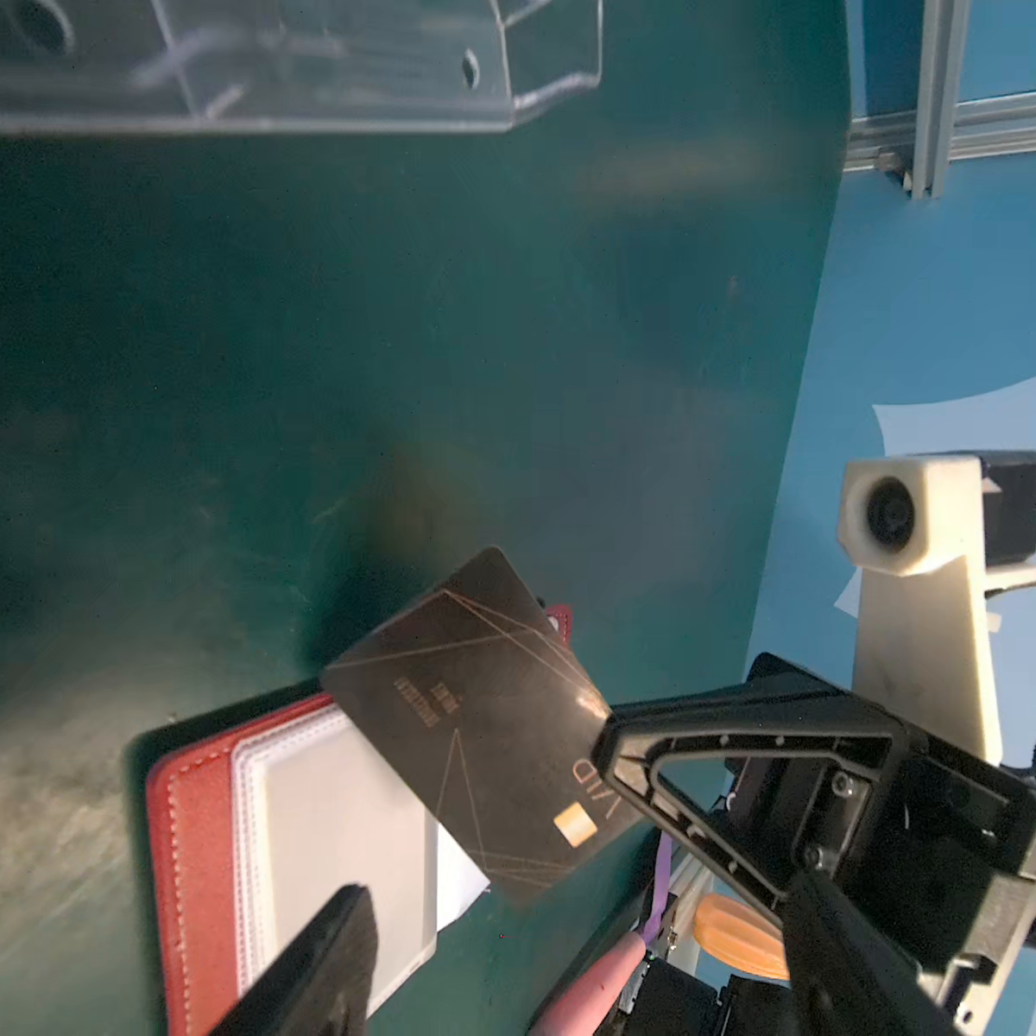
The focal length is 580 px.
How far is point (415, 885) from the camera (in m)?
0.189
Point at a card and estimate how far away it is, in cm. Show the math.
Position in the image: (469, 692)
Edge pixels: (405, 610), (590, 856)
Size in pixels = √((590 − 405)² + (856 − 610)²) = 308 px
Physical size ≈ 7.7 cm
Depth = focal length × physical size / size in pixels = 580 × 7.7 / 308 = 14.5 cm
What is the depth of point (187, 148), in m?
0.101
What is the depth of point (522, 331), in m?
0.191
